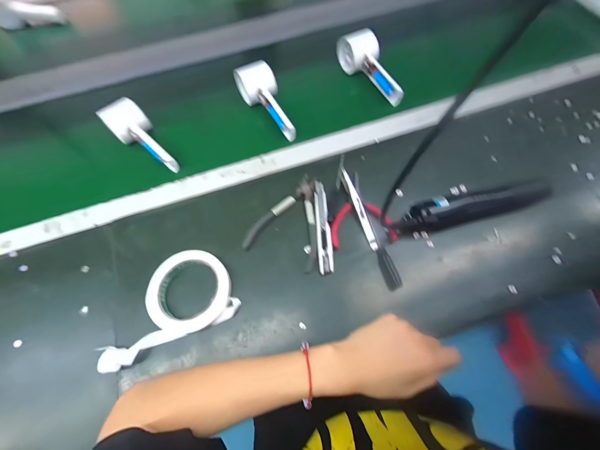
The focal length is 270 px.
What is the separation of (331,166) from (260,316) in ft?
0.814

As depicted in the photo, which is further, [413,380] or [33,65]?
[33,65]

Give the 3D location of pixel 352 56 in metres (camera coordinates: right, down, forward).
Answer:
(0.097, -0.316, 0.499)

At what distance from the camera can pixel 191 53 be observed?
827mm

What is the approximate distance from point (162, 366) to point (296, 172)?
0.321m

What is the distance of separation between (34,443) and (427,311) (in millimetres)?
477

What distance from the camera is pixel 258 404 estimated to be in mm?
265

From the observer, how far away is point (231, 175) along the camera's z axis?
17.09 inches

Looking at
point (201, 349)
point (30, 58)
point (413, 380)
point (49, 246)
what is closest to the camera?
point (413, 380)

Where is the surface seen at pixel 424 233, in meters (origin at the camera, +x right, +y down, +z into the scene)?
(0.179, 0.012, 0.384)

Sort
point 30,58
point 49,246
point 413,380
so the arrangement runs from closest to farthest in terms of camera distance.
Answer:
point 413,380 < point 49,246 < point 30,58

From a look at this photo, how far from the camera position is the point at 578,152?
0.444 metres

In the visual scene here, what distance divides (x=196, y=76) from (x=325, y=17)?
434mm

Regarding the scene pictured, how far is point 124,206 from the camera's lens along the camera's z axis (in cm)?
41.5

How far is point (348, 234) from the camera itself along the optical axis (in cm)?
38.0

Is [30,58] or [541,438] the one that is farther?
[30,58]

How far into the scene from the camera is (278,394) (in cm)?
26.9

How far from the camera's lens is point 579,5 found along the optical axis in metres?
0.612

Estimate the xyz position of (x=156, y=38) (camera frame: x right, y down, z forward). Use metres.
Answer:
(-0.436, -0.566, 0.807)

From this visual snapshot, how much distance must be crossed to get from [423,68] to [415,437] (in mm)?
853

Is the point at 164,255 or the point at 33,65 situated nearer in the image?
the point at 164,255

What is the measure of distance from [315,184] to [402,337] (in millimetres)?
241

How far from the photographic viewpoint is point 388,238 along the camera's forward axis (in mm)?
382
